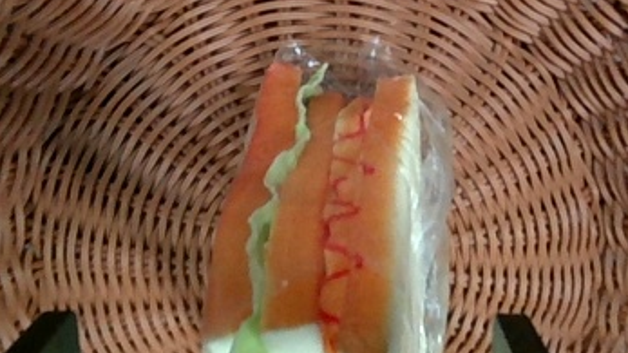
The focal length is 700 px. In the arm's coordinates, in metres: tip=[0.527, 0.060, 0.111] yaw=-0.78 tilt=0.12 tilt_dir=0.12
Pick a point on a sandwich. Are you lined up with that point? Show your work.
Sandwich: pixel (330, 257)
Going straight down, the gripper lands at: (291, 326)
Gap right in the picture ≈ 0.009 m
Gap up in the picture ≈ 0.017 m
Picture right, in the arm's axes = (cos(yaw), sin(yaw)) = (cos(-0.78), sin(-0.78)) = (0.711, -0.703)
Picture up, in the arm's axes = (-sin(yaw), cos(yaw)) = (0.703, 0.711)
Move = gap right * picture right + gap up * picture up = 0.009 * (0.711, -0.703) + 0.017 * (0.703, 0.711) = (0.018, 0.006) m
New position = tip + move = (0.527, 0.060) + (0.018, 0.006) = (0.545, 0.066) m
Distance to move = sqrt(0.018^2 + 0.006^2) = 0.019 m
Lined up (within 0.02 m)? 0.019 < 0.02, so yes
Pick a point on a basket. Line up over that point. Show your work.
Basket: pixel (51, 129)
Going straight down, the gripper lands at: (291, 326)
Gap right in the picture ≈ -0.084 m
Gap up in the picture ≈ 0.038 m
Picture right, in the arm's axes = (cos(yaw), sin(yaw)) = (cos(-0.78), sin(-0.78)) = (0.711, -0.703)
Picture up, in the arm's axes = (-sin(yaw), cos(yaw)) = (0.703, 0.711)
Move = gap right * picture right + gap up * picture up = -0.084 * (0.711, -0.703) + 0.038 * (0.703, 0.711) = (-0.033, 0.086) m
New position = tip + move = (0.527, 0.060) + (-0.033, 0.086) = (0.494, 0.146) m
Distance to move = sqrt((-0.033)^2 + 0.086^2) = 0.092 m
Lined up before the move (within 0.02 m)? 0.092 >= 0.02, so no
